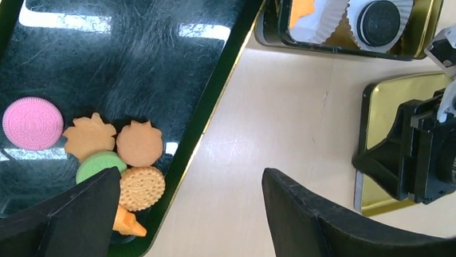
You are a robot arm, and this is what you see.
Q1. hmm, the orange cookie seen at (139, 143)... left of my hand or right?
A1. Left

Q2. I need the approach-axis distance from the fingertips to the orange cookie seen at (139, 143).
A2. 3.4 inches

